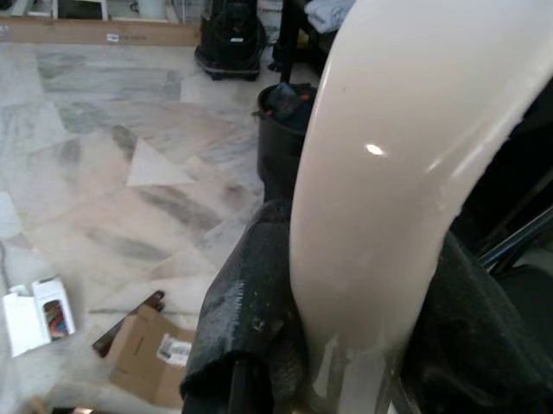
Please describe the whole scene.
A large, glossy, cream-coloured curved object fills much of the foreground, with dark material around its lower part. Behind it is a pale floor of irregular stone pieces, with an open white box and a brown cardboard box lying on it. Toward the back are a black bin-like container, a black upright item and a long cardboard box.
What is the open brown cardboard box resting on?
The brown cardboard box is resting on the stone-patterned floor.
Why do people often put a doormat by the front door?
It lets people wipe dirt and water off their shoes before they walk inside.
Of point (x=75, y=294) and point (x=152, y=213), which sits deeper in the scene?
Point (x=152, y=213) lies farther out.
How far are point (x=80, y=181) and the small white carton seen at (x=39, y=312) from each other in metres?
I get 0.468 metres.
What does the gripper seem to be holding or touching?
A glossy, cream-coloured curved object sits between the dark parts in front of the camera and seems to be held there, though it isn't clear what it is.
